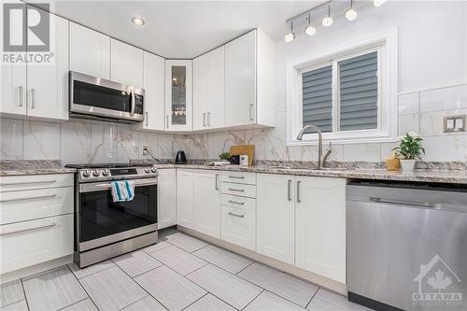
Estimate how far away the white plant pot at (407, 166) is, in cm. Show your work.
Opposite edges: (400, 161), (415, 161)
Actual span ~ 12.0 cm
Span in the image = 415 - 400 = 15 px
Focal length ~ 200 px
Depth = focal length * actual span / span in the image = 200 * 12.0 / 15 = 160.0 cm
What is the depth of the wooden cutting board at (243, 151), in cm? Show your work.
Opposite edges: (228, 151), (254, 151)
Actual span ~ 34.6 cm
Span in the image = 254 - 228 = 26 px
Depth = focal length * actual span / span in the image = 200 * 34.6 / 26 = 266.2 cm
